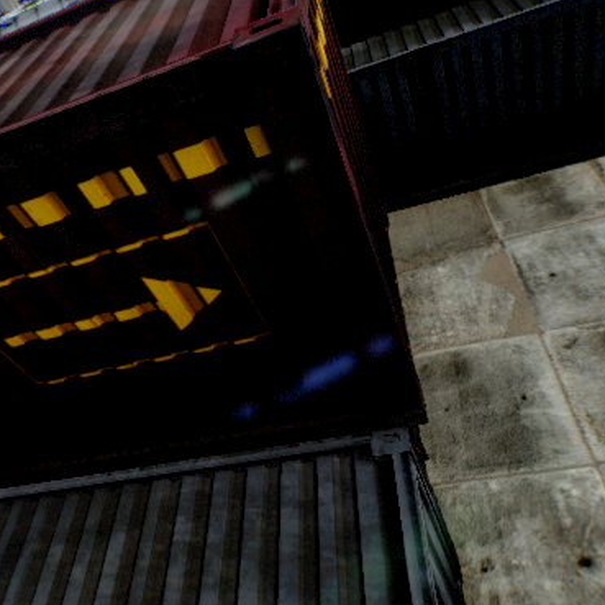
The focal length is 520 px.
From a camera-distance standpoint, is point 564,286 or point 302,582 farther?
point 564,286

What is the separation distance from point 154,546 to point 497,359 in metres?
5.32

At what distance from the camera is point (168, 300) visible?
10.3 ft

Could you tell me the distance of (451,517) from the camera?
21.3 feet

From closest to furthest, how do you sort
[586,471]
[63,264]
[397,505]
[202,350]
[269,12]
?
[269,12]
[63,264]
[202,350]
[397,505]
[586,471]

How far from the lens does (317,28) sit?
2.86m

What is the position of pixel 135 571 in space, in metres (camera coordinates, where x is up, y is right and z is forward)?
(-2.05, -1.30, 4.11)

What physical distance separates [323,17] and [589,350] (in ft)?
19.1

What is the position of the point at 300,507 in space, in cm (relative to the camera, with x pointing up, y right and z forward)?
(-152, -3, 404)

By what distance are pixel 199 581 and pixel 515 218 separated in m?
7.82

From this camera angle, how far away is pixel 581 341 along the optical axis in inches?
292

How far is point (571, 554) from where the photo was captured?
5.88 meters

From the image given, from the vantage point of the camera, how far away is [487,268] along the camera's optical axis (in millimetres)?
8785

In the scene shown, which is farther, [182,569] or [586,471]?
[586,471]

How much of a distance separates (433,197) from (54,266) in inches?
337

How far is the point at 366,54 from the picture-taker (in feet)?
29.5

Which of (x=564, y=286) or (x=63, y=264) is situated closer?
(x=63, y=264)

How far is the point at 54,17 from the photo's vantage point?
4125 millimetres

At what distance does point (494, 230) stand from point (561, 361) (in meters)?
2.85

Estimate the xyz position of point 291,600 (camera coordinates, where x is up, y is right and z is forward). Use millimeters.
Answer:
(-1973, -91, 3633)

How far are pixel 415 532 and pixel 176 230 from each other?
2479 mm

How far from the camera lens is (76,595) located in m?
4.13

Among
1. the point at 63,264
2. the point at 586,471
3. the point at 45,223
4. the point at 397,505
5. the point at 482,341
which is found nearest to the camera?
the point at 45,223
